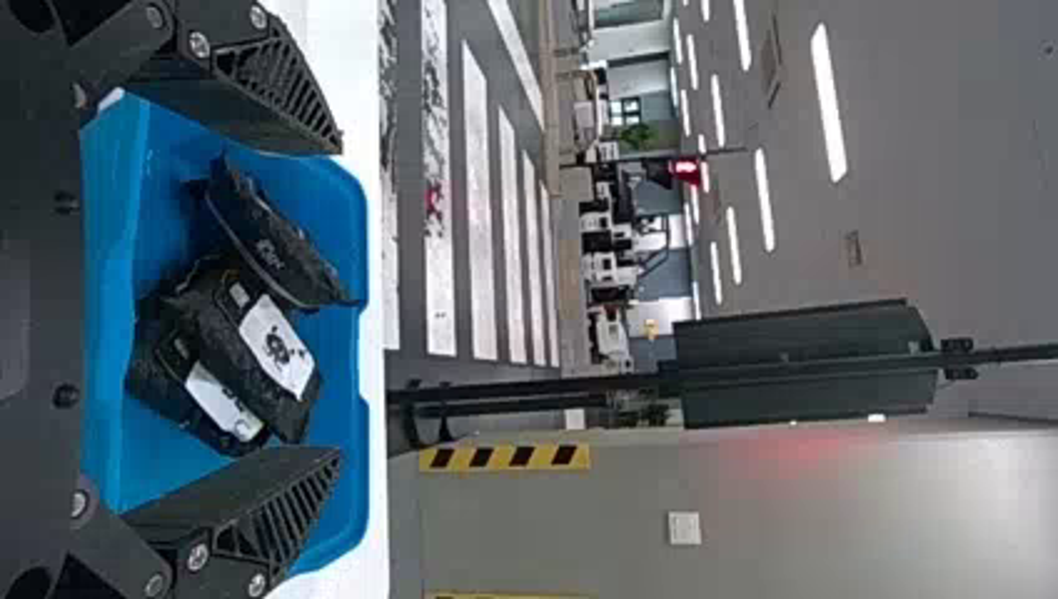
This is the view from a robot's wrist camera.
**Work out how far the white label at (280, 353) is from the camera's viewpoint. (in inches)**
Around 15.1 in.

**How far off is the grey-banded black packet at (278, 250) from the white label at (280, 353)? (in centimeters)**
Roughly 7.3 cm in a straight line.

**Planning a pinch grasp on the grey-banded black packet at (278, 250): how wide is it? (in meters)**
Around 0.043 m, I'd say.

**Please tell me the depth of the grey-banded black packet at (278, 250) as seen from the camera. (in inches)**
14.6 in, roughly.

